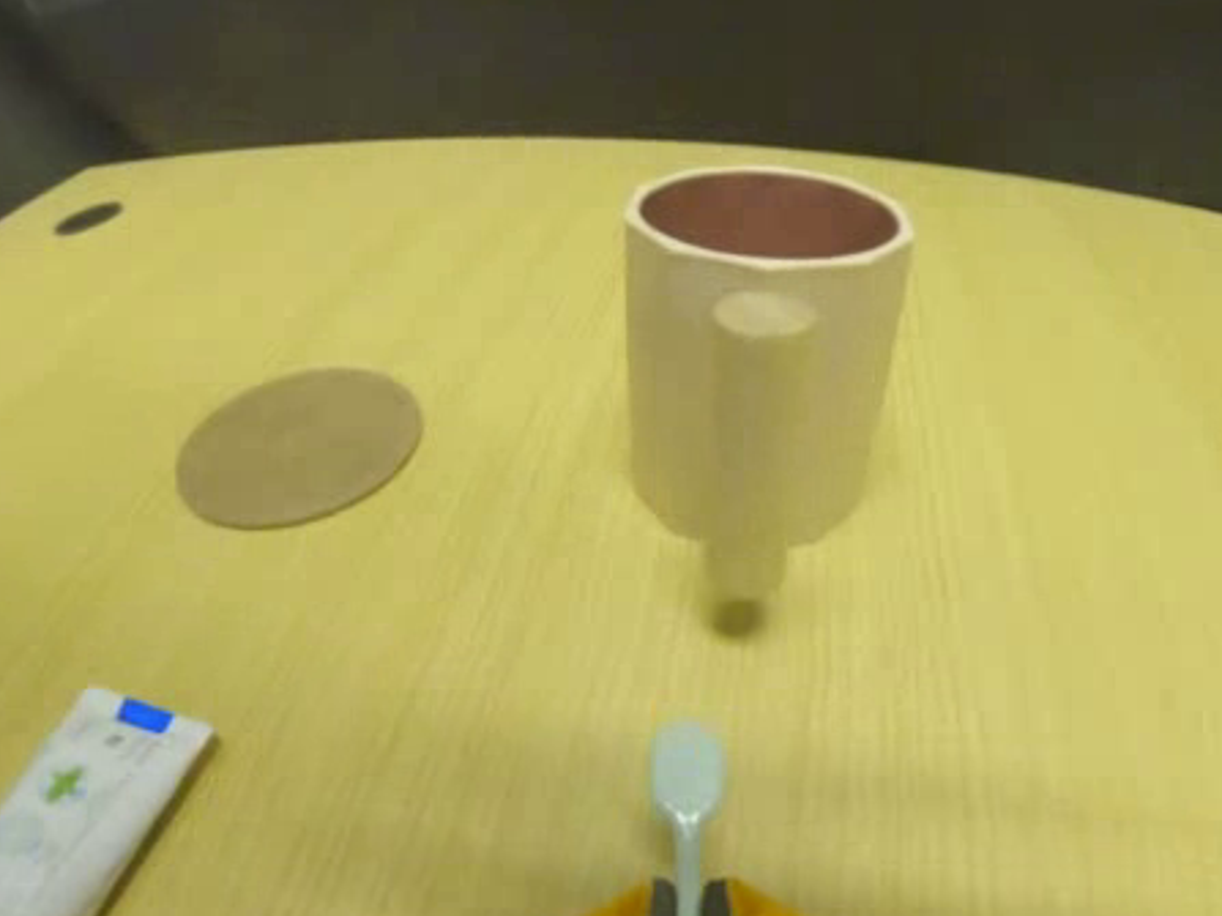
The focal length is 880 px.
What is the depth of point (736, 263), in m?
0.20
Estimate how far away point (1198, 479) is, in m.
0.30
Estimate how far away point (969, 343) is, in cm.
36.7
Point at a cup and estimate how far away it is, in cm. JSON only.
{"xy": [761, 370], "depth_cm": 18.2}
